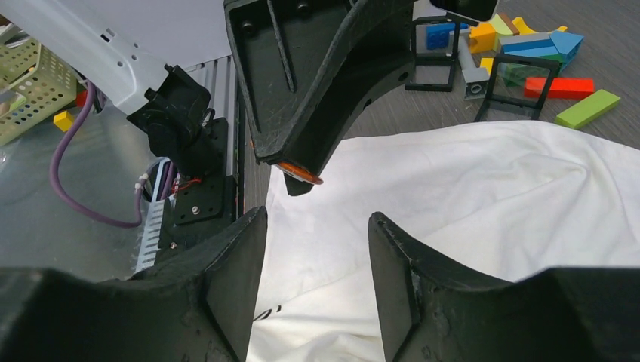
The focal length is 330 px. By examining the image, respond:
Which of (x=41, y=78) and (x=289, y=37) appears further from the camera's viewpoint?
(x=41, y=78)

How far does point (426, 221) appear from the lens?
1.195ft

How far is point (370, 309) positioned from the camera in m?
0.304

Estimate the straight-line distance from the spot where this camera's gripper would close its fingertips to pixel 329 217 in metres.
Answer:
0.248

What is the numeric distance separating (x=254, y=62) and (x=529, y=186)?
33.5 centimetres

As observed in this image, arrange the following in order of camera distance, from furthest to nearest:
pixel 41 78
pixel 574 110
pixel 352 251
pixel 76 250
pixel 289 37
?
1. pixel 41 78
2. pixel 76 250
3. pixel 574 110
4. pixel 352 251
5. pixel 289 37

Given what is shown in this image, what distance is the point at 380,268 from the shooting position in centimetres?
10.9

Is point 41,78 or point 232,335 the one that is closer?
point 232,335

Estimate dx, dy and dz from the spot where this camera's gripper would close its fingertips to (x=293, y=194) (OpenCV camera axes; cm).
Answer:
(-1.3, -1.0, 3.9)

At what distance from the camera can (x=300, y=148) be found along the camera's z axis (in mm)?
170

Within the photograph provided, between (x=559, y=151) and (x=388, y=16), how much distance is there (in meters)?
0.327

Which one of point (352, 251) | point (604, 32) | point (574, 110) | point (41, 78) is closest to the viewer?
point (352, 251)

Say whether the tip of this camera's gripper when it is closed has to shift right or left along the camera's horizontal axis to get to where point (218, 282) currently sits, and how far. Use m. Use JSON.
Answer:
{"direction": "left", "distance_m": 0.022}

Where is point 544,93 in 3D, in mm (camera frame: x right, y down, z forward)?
(281, -113, 408)

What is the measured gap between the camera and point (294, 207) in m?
0.416

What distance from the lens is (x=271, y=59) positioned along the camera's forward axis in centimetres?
16.0

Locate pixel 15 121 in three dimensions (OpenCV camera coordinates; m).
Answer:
(-0.608, -0.122, 0.642)

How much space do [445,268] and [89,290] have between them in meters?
0.074

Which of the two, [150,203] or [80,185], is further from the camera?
[80,185]

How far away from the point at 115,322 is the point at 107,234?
499 millimetres

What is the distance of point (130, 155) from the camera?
55.7cm

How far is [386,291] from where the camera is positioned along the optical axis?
0.099 metres

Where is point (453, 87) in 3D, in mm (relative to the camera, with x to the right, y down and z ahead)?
(198, -142, 487)

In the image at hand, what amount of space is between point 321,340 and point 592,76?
494 millimetres

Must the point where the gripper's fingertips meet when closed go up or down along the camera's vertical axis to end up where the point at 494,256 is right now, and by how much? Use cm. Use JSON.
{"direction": "down", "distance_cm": 5.3}

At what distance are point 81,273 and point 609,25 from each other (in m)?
0.841

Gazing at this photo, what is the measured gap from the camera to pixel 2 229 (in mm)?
512
